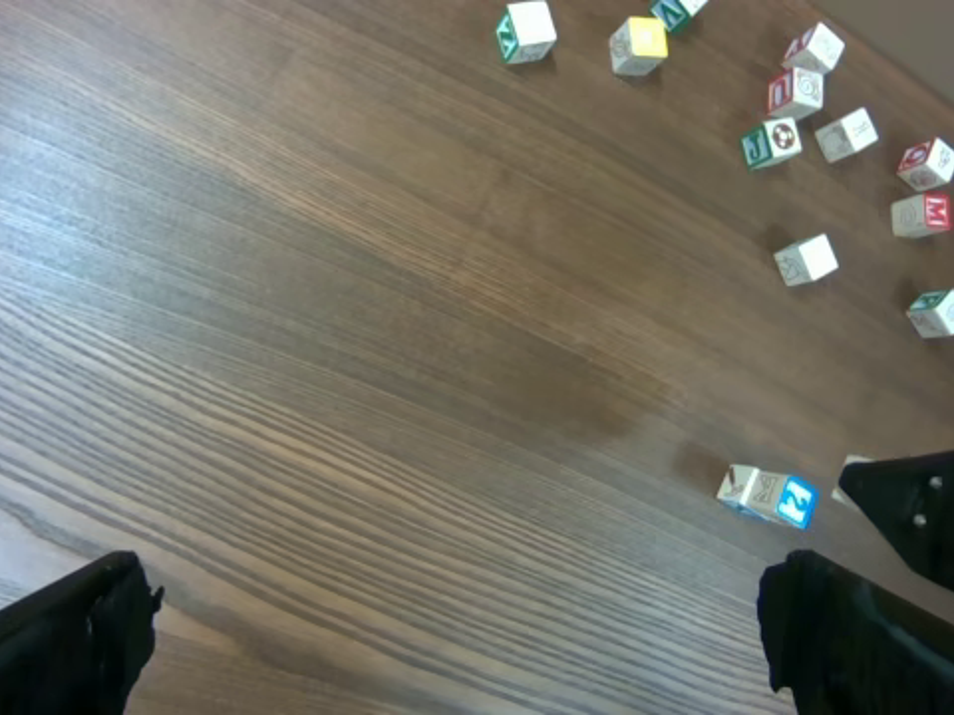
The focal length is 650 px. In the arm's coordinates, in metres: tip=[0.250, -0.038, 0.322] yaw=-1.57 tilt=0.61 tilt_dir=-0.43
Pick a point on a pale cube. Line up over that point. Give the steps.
Pale cube: at (525, 30)
Going straight down, the gripper lands at: (314, 455)
Gap right in the picture ≈ 0.132 m
Gap up in the picture ≈ 0.298 m
Picture right, in the arm's axes = (cos(yaw), sin(yaw)) = (cos(-1.57), sin(-1.57)) = (0.001, -1.000)
Picture up, in the arm's axes = (-sin(yaw), cos(yaw)) = (1.000, 0.001)
Move = gap right × picture right + gap up × picture up = 0.132 × (0.001, -1.000) + 0.298 × (1.000, 0.001) = (0.298, -0.132) m
New position = tip + move = (0.250, -0.038) + (0.298, -0.132) = (0.548, -0.170) m
Distance to move = √(0.298² + (-0.132)²) = 0.326 m
Lined up to begin with (within 0.02 m)? 0.326 ≥ 0.02, so no
